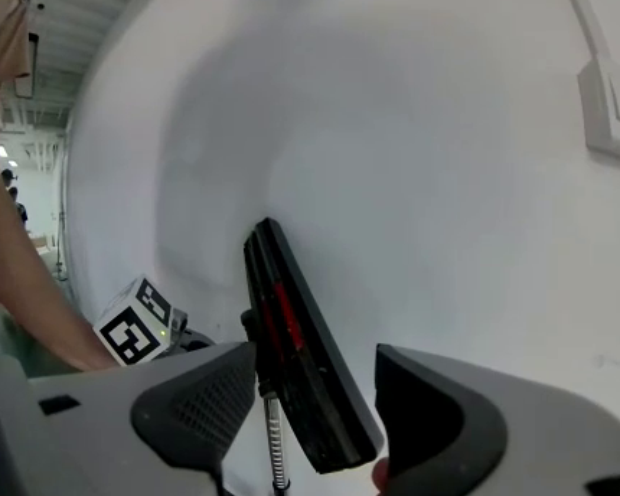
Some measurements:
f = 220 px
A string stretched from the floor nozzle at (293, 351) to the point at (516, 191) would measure 10 in.
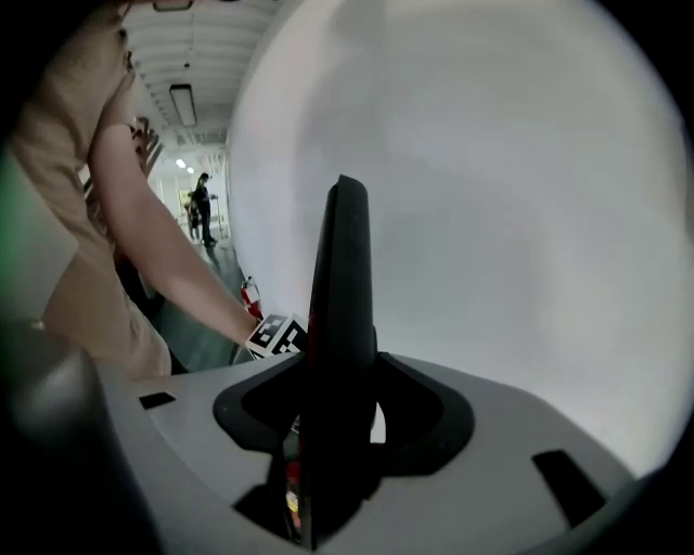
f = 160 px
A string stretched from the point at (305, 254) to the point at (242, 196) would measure 47 in.
